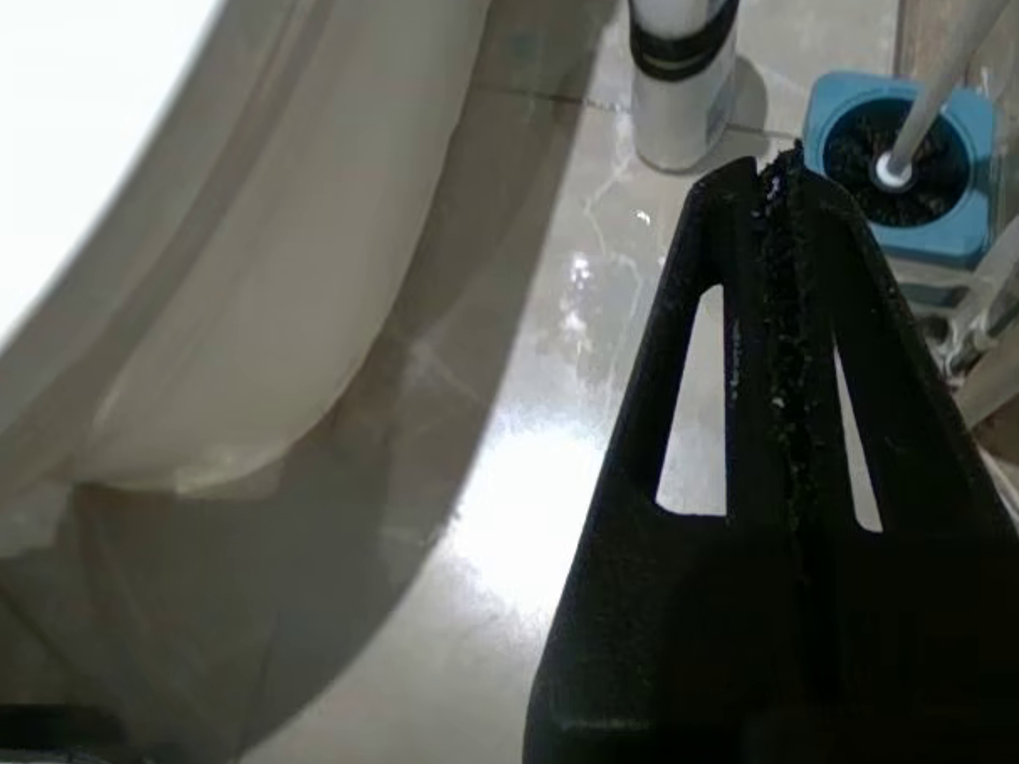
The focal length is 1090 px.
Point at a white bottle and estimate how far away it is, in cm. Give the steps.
Location: (685, 31)
Edges: (624, 4), (740, 12)
Apparent size = sqrt((740 - 624)**2 + (12 - 4)**2) = 116 px
Physical size ~ 6.4 cm
Distance = focal length * physical size / apparent size = 1090 * 6.4 / 116 = 60.1 cm
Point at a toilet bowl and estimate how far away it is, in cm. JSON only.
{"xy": [138, 150], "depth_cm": 32.0}
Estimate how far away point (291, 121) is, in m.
0.433
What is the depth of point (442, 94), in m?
0.729
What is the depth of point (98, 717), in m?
0.635
